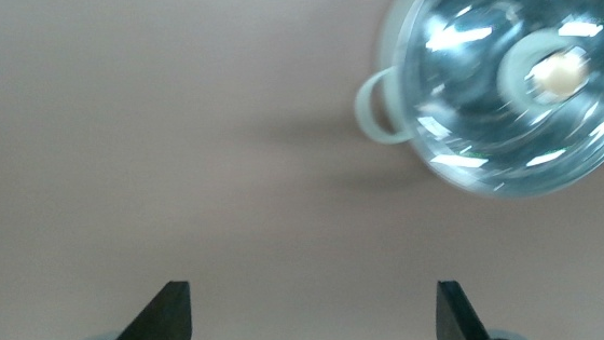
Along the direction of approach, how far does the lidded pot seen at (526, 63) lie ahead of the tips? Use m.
0.172 m

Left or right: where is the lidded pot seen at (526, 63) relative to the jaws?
right

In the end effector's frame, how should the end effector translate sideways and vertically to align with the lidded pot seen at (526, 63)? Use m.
right 0.156 m / up 0.102 m

